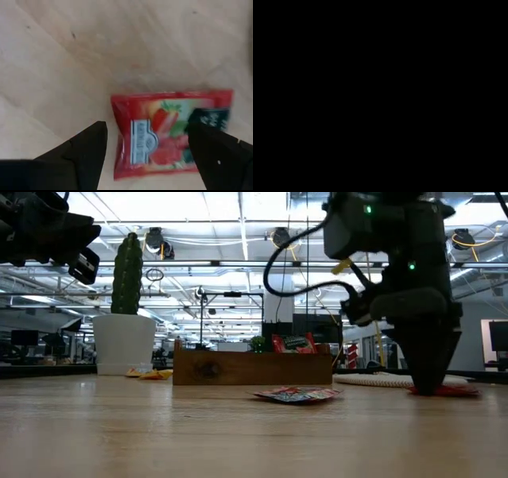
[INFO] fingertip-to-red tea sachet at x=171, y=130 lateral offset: 1.6 cm right
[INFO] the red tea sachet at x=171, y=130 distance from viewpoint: 11.2 cm
